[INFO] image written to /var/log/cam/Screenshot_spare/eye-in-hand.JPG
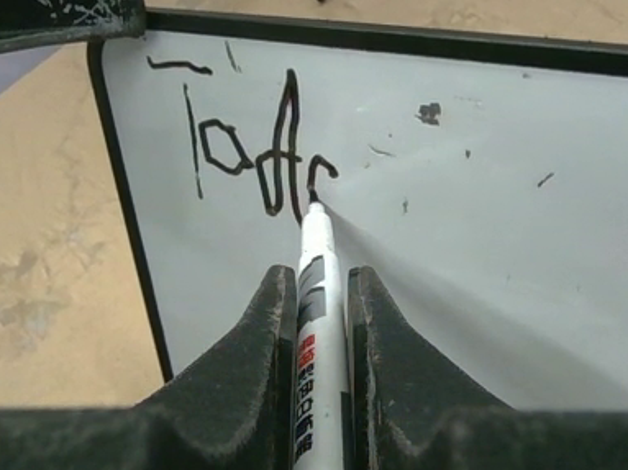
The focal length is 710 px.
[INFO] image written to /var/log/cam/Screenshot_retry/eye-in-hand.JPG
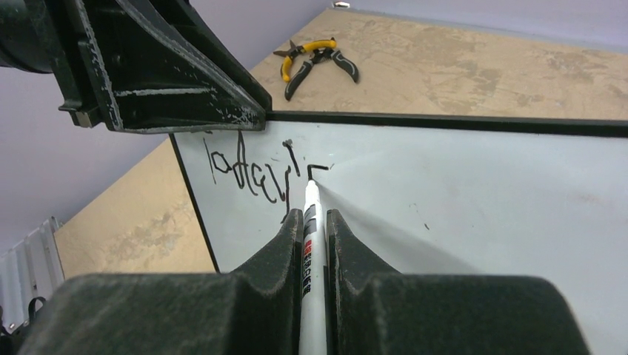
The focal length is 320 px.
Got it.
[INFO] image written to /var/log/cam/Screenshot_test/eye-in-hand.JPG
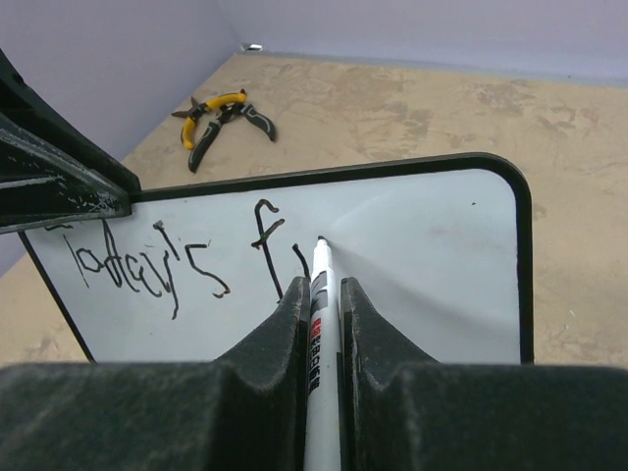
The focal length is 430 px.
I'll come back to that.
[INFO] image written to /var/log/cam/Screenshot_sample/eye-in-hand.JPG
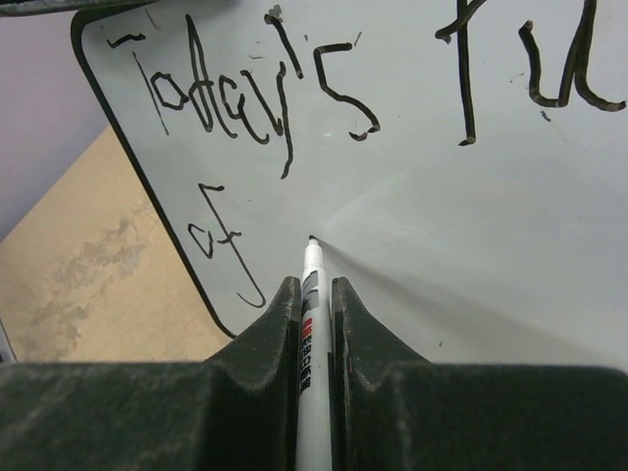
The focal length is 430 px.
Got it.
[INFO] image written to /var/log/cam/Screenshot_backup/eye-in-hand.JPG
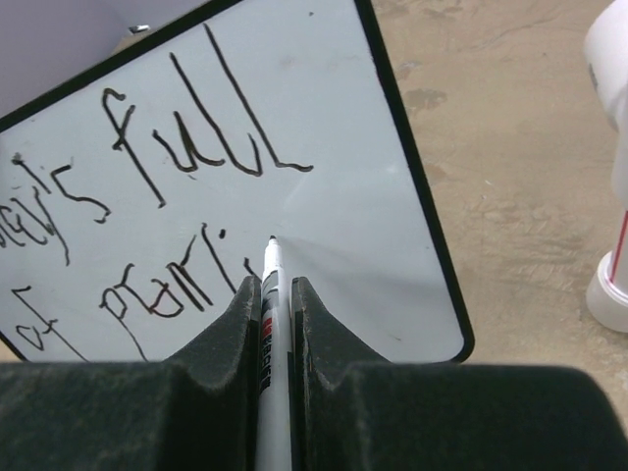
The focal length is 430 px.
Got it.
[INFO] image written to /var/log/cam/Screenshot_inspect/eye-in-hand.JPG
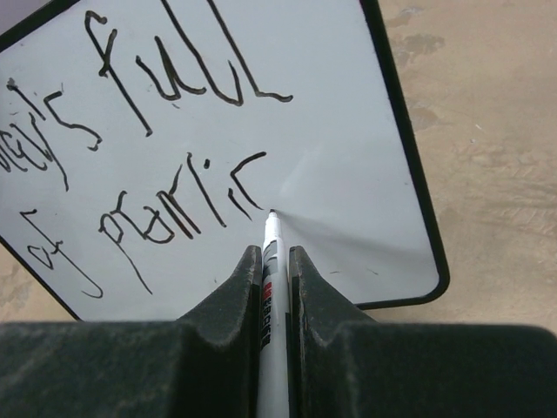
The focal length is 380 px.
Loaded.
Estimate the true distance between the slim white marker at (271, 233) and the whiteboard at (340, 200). Approximately 4.1 centimeters
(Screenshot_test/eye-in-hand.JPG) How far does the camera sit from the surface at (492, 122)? Approximately 46.3 centimeters
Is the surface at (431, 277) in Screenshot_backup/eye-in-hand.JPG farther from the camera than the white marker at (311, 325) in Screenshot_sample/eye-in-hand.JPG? Yes
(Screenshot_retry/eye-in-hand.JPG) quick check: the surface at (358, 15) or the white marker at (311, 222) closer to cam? The white marker at (311, 222)
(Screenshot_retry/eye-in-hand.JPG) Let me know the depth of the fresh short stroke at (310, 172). Approximately 19.7 centimeters
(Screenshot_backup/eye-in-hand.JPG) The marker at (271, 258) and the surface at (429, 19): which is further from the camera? The surface at (429, 19)
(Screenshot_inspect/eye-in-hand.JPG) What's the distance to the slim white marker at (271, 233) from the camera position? Approximately 17.1 centimeters
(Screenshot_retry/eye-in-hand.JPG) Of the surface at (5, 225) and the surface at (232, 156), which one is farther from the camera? The surface at (5, 225)
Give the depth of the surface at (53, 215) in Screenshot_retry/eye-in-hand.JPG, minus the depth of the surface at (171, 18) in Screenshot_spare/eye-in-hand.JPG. 38.0 centimeters
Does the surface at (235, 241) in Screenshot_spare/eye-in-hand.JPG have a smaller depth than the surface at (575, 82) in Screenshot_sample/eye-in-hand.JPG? No
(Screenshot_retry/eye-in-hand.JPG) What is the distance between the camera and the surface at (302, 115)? Approximately 18.0 centimeters
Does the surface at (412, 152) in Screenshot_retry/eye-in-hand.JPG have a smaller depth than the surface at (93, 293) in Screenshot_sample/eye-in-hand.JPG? Yes
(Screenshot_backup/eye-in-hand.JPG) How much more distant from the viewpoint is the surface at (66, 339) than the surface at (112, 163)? Approximately 7.5 centimeters
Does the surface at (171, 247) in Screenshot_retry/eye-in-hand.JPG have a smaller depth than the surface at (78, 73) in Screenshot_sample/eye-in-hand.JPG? Yes
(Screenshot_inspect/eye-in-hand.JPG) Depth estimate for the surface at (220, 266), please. Approximately 24.0 centimeters
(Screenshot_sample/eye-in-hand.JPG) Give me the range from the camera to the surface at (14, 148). Approximately 53.9 centimeters
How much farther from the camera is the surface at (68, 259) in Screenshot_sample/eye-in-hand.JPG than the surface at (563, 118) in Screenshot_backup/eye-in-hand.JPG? 14.8 centimeters
